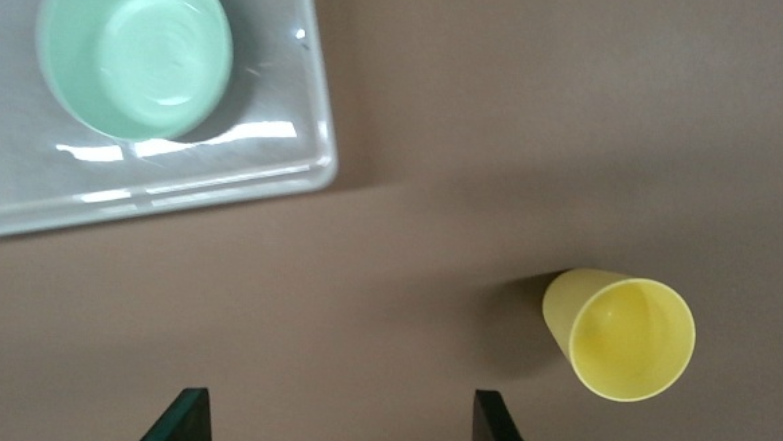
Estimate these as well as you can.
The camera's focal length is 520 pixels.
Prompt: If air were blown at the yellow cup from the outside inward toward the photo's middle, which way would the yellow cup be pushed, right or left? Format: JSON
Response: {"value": "left"}

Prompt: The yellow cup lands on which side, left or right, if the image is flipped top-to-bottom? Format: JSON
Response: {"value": "right"}

